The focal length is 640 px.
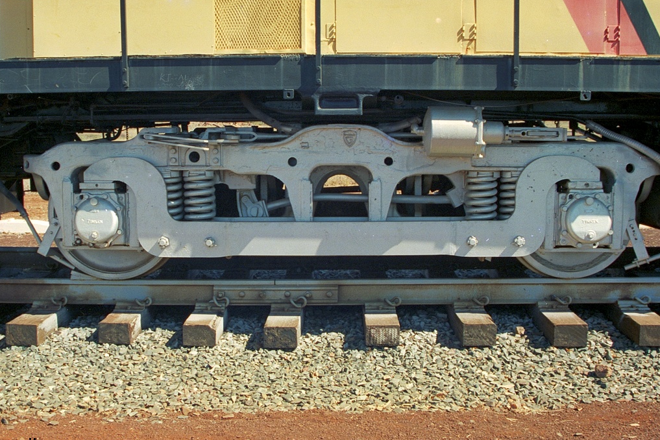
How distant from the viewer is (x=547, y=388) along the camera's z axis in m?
4.38

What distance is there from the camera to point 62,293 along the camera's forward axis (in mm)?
5508

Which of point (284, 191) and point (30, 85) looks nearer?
point (30, 85)

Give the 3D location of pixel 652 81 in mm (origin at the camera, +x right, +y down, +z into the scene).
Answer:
(2465, -1059, 4890)

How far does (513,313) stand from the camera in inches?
217

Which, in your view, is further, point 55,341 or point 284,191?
point 284,191

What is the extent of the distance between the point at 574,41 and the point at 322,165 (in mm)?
2319

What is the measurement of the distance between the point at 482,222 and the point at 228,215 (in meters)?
2.46

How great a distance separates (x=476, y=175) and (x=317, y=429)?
2470mm

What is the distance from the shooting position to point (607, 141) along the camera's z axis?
5.56m

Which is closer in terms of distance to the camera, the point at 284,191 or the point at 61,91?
the point at 61,91

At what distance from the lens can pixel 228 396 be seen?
14.0ft

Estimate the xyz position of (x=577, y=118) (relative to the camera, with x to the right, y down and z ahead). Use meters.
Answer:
(2.12, -0.87, 5.49)

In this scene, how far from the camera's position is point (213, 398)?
4246 millimetres

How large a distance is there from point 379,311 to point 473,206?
1.16 m

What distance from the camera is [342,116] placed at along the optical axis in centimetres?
554

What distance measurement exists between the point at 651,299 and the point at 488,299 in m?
1.37

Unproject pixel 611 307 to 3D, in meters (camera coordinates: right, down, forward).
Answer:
(2.37, 0.73, 5.41)

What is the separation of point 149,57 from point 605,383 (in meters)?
4.09

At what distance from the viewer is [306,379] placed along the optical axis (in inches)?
176

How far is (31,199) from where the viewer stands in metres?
12.7
